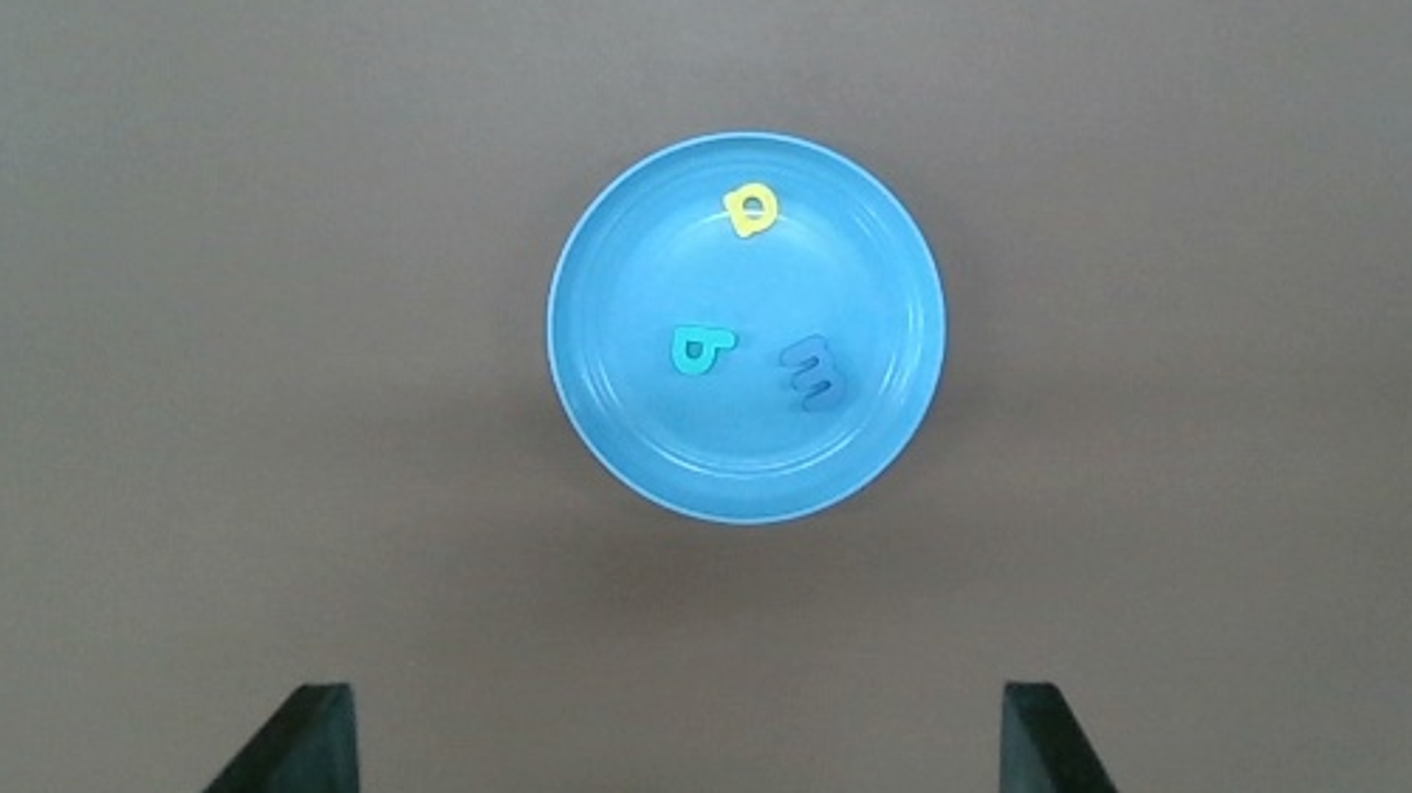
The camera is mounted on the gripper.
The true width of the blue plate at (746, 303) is 7.7 inches.
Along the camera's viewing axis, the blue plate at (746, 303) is 22.2 inches out.
